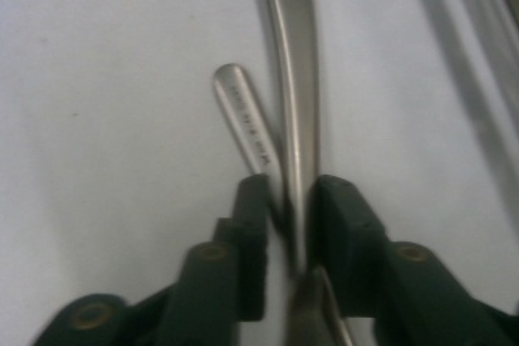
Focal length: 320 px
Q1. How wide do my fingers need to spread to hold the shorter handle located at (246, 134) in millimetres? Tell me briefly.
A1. The shorter handle located at (246, 134): about 13 millimetres.

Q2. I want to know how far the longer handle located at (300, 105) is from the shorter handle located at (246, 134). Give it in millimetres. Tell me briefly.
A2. Just about 25 millimetres.

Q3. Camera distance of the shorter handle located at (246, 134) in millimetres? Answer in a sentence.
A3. That's 112 millimetres.

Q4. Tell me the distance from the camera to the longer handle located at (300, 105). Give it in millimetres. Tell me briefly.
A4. Looks like 94 millimetres.

